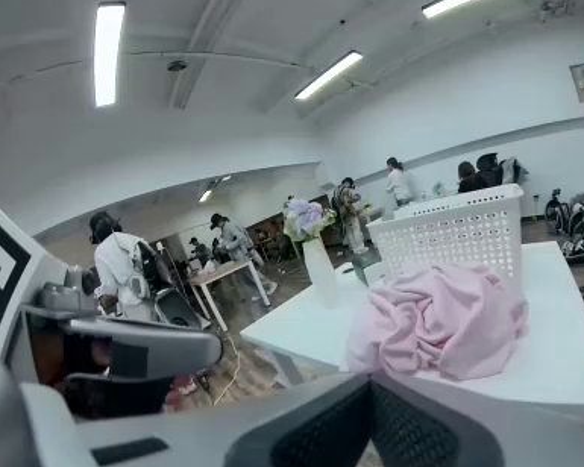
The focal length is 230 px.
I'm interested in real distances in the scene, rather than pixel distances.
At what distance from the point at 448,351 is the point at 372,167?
452.0 centimetres

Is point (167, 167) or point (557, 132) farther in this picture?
point (167, 167)

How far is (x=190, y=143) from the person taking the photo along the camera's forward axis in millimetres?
3791

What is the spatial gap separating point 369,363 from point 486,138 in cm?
393.2

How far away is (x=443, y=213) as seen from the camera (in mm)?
367

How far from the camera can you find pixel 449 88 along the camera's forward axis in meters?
2.759

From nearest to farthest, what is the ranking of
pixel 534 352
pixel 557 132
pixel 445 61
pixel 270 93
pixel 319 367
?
pixel 534 352 → pixel 319 367 → pixel 557 132 → pixel 445 61 → pixel 270 93

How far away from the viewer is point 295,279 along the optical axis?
4.204 meters

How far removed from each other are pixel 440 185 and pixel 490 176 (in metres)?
1.044

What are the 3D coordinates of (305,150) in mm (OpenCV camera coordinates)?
(235, -1750, 4849)

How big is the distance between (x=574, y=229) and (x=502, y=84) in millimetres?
2421

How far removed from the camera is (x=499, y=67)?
2.068 m

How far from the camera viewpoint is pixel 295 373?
28.40 inches

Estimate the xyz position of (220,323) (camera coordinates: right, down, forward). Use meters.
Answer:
(-0.995, 1.165, 3.017)

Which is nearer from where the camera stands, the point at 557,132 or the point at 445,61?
the point at 557,132

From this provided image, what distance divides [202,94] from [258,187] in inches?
93.92

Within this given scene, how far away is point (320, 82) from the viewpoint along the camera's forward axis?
3.081 m

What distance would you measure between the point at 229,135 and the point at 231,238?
1.859 meters

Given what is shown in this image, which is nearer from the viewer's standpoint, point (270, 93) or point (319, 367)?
point (319, 367)

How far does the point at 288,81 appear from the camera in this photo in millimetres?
3731

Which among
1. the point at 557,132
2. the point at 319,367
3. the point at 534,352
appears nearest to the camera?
the point at 534,352

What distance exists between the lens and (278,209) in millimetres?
5572

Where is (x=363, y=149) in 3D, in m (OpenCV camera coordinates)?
(1.332, -1.709, 4.314)
